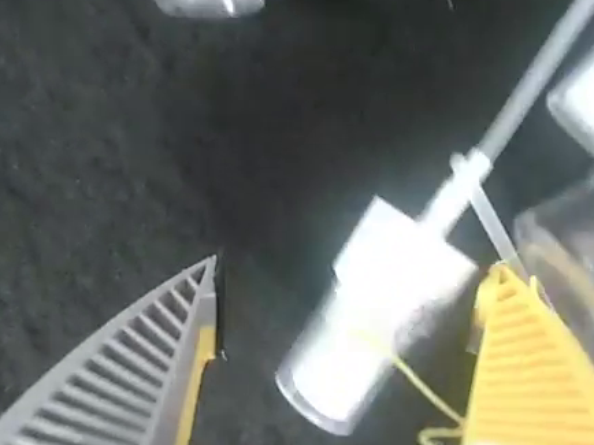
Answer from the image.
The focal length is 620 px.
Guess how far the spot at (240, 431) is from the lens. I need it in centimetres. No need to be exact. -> 15 centimetres
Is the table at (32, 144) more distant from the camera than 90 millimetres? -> yes
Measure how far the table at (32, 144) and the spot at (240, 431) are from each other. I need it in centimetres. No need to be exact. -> 8 centimetres
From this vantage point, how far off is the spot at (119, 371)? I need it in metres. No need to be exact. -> 0.10 metres
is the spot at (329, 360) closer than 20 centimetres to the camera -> yes
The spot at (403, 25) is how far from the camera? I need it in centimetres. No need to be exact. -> 13 centimetres
